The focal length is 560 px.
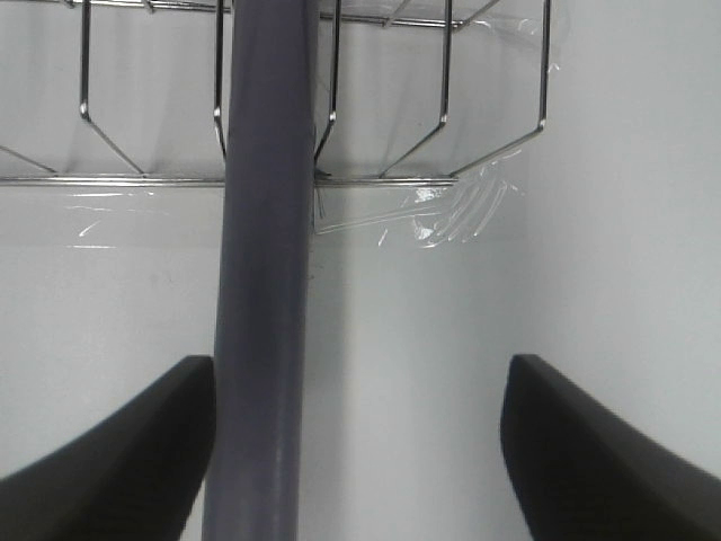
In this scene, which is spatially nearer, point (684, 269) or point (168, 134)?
point (168, 134)

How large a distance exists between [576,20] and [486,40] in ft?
0.168

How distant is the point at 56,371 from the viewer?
0.257m

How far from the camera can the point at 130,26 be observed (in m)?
0.257

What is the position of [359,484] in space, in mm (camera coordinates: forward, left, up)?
(285, 0, -117)

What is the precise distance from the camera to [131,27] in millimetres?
257

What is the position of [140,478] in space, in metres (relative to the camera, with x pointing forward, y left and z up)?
(0.081, 0.031, -0.032)

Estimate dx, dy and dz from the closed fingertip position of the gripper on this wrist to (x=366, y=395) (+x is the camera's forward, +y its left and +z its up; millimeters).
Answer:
(164, -3, -41)

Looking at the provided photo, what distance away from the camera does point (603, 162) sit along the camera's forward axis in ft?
0.998

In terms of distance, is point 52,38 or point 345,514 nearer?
point 52,38

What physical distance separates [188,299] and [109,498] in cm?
20.2

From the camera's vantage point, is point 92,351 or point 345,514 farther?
point 345,514

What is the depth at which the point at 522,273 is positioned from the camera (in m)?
0.298

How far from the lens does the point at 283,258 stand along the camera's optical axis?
0.194 m

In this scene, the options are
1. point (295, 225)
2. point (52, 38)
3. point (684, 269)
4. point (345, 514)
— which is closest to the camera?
point (295, 225)

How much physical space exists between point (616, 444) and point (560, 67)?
0.842 ft

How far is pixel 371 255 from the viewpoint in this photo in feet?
0.927

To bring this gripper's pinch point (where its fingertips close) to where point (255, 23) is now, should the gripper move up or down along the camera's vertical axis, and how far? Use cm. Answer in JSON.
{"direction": "up", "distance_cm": 11.1}

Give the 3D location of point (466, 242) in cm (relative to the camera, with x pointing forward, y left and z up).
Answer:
(29.2, -5.5, 0.4)

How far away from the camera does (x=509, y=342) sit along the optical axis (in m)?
0.298

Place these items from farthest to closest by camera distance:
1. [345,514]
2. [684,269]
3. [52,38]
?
[684,269] → [345,514] → [52,38]

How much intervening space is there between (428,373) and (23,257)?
0.198 m

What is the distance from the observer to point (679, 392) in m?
0.318

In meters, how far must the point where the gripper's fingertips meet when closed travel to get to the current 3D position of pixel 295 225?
0.090

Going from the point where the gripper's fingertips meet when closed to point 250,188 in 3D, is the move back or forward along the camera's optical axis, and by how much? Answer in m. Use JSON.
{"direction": "forward", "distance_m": 0.073}

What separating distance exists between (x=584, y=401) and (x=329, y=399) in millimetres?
199

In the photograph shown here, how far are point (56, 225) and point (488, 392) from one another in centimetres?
22.4
